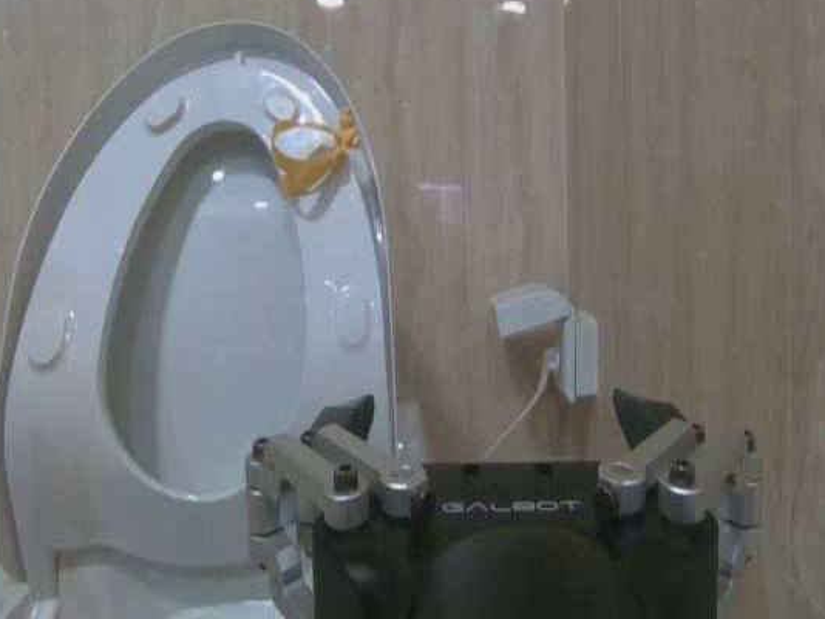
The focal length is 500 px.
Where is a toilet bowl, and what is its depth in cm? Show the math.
Location: (196, 309)
Endpoints: (7, 322), (390, 319)
Apparent span = sqrt((390 - 7)^2 + (322 - 319)^2) = 383 px
Actual span: about 39.5 cm
Depth = focal length * actual span / apparent span = 500 * 39.5 / 383 = 51.6 cm
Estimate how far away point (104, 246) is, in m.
0.521
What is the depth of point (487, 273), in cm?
86.3
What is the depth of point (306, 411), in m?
0.496
